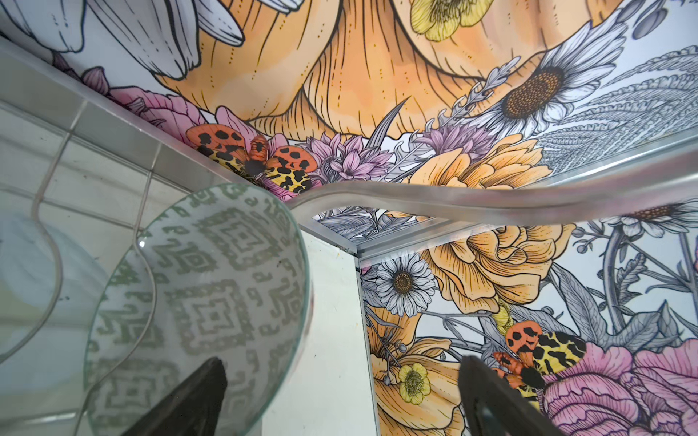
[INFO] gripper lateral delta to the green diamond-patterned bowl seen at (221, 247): left by 3.0 inches
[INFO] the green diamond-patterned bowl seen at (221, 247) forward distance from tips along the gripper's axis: 3.0 inches
